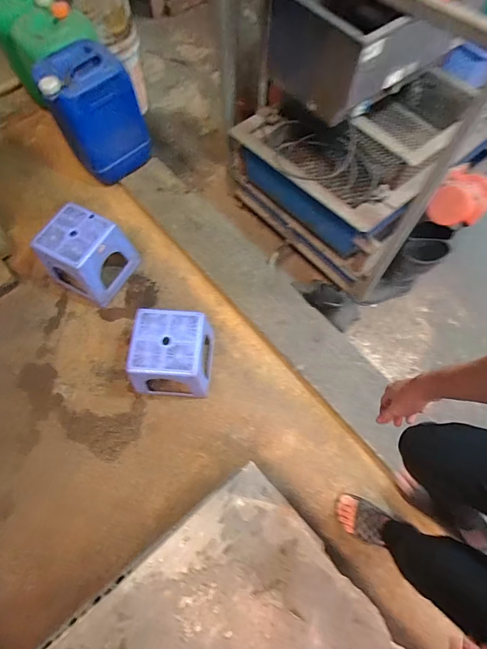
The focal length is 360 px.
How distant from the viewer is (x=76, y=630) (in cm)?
85.3

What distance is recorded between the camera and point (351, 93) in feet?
3.37

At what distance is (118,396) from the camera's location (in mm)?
1237

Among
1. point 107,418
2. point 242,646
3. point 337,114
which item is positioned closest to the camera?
point 242,646

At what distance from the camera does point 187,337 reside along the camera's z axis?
1106 millimetres

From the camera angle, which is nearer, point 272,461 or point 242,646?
point 242,646

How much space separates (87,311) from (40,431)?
46.2 centimetres

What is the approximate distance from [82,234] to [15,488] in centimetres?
87.3

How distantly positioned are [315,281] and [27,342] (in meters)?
1.16

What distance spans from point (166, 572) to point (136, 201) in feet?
4.51

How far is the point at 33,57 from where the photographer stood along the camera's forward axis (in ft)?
4.63

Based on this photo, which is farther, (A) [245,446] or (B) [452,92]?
(B) [452,92]

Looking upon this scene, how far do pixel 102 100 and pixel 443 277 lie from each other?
154.9cm

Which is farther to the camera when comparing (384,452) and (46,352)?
(46,352)

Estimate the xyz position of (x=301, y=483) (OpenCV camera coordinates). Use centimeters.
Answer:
(18.4, 50.5, 112.2)

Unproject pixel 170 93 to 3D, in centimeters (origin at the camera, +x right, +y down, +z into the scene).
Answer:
(-41.8, -132.0, 206.5)

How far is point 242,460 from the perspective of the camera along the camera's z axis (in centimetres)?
114.3

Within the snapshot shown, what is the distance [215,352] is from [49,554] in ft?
2.64

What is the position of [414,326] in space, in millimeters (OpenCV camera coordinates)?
(719, 9, 1513)

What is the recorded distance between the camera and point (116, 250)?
128.0cm

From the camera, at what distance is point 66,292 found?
142.1cm

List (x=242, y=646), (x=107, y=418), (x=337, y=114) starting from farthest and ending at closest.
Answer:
(x=107, y=418), (x=337, y=114), (x=242, y=646)

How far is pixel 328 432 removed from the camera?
117.9cm
